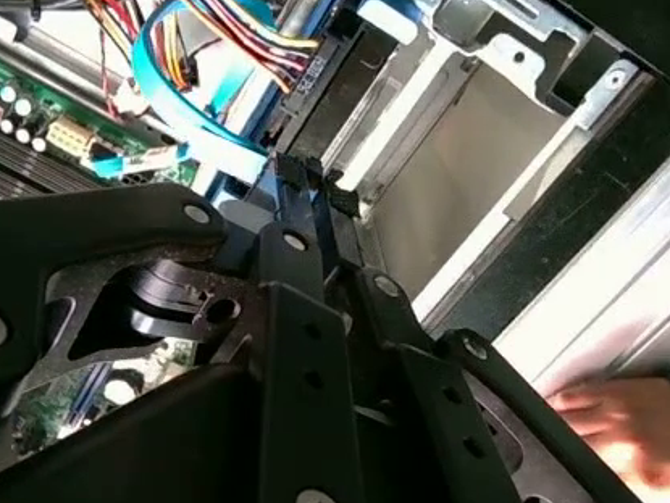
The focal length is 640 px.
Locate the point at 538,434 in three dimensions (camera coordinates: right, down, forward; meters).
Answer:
(0.033, 0.030, 0.109)

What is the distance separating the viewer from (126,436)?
69 millimetres

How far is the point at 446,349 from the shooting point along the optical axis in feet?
0.393

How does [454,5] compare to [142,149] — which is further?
[142,149]

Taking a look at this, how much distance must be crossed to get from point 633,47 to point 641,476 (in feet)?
1.055

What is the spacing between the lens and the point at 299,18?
0.186 meters

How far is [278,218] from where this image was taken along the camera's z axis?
0.437 feet

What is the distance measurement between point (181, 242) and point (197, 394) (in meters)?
0.029

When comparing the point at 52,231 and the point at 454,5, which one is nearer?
the point at 52,231

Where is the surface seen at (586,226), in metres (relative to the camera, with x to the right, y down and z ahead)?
(0.072, -0.007, 0.191)

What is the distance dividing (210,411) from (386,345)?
0.127 feet

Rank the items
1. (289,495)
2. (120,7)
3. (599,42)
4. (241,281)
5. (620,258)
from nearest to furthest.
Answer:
1. (289,495)
2. (241,281)
3. (599,42)
4. (120,7)
5. (620,258)

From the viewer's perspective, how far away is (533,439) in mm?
109

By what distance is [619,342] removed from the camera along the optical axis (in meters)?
0.437

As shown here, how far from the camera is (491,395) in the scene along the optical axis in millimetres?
115

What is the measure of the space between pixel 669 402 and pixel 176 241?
42.0cm

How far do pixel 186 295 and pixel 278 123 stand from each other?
100 millimetres

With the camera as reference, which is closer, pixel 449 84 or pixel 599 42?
pixel 599 42

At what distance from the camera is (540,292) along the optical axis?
0.660ft

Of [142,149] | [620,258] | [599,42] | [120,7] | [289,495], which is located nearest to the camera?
[289,495]

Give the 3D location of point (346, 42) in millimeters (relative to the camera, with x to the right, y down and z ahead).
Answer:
(3, -60, 183)

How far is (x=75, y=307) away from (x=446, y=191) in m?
0.219

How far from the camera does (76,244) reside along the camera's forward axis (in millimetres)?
85
